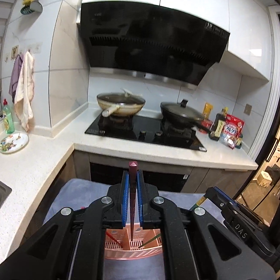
How far from the camera would you say point (70, 188) is? (Unit: cm) Roughly is fine.
=> About 43 cm.
Find the depth of point (216, 103). (Unit: cm) Roughly is fine.
=> About 110 cm.
which one is more distant point (117, 219) or point (108, 131)
=> Point (108, 131).
How far away does point (77, 76) sit from the point where this was shot? (Unit: cm) Roughly is fine.
=> About 77 cm.
Say which is nearer to the lens: point (199, 160) or point (184, 131).
=> Point (199, 160).
Please determine how far apart point (108, 131) and point (184, 131) are. (Unit: cm) Roughly is fine.
=> About 53 cm.
